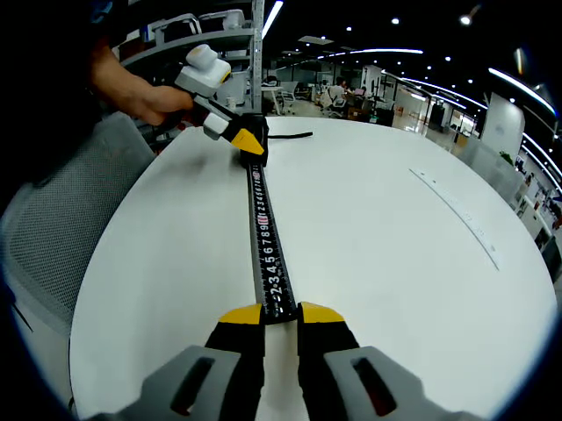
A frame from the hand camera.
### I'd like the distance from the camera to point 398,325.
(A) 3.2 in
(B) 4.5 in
B

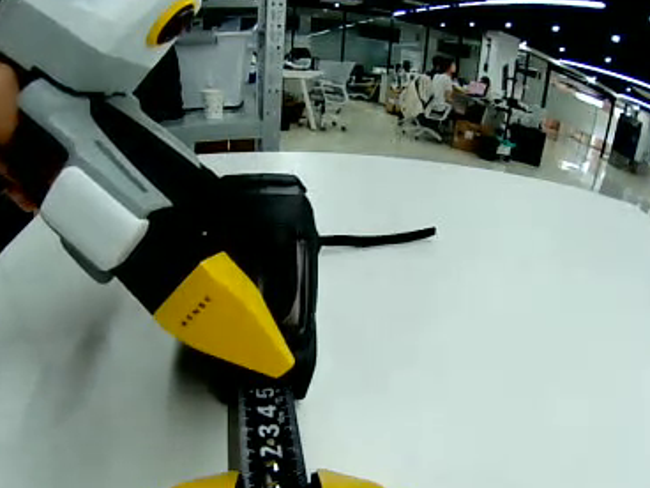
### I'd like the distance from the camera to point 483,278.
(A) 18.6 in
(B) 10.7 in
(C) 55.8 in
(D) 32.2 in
B

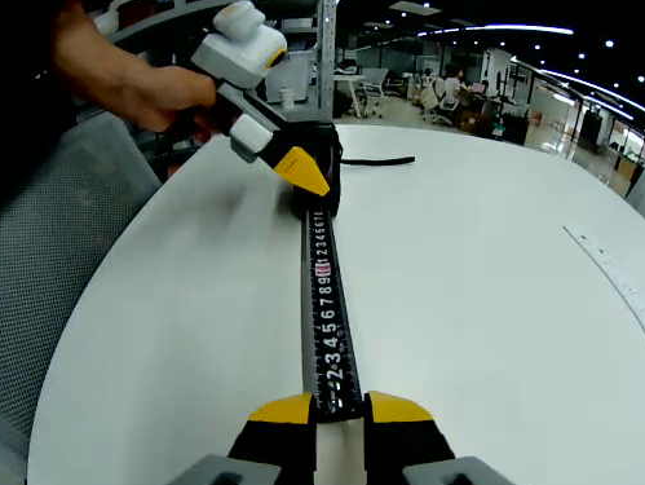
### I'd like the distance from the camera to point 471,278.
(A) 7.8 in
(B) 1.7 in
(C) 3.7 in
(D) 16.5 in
A

